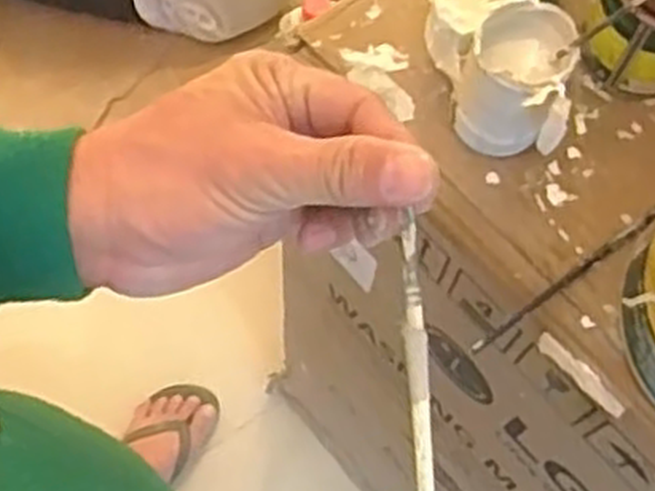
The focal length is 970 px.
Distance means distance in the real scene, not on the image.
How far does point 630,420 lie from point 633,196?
129 millimetres

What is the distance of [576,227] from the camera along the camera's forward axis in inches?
21.89

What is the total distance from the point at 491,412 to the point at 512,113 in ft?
0.93

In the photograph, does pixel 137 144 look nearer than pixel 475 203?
Yes

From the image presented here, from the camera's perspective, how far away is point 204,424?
134.3 centimetres

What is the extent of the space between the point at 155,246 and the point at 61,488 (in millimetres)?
87

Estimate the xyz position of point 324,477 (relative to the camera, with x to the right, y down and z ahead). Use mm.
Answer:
(-5, 325, 1352)

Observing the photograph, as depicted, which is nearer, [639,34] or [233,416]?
[639,34]

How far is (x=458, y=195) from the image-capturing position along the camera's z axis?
0.56 metres

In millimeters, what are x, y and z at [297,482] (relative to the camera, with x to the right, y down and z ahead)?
(-42, 331, 1351)

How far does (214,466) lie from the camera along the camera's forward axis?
135.2 centimetres

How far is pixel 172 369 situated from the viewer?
1.39m

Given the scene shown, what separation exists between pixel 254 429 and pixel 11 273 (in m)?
1.04

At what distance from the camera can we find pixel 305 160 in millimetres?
328

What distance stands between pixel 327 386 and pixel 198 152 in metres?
0.92

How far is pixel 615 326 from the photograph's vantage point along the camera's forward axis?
1.765ft

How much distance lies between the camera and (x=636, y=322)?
52.8cm

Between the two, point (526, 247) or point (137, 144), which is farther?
point (526, 247)

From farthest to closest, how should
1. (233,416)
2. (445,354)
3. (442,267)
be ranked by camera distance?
(233,416)
(445,354)
(442,267)

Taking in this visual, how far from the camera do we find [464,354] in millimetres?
695

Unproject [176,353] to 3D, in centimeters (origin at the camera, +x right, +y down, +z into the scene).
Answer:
(-22.0, 15.6, 139.8)

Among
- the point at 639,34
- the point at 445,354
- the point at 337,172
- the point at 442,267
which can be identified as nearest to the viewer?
the point at 337,172

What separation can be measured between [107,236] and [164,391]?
1059 mm
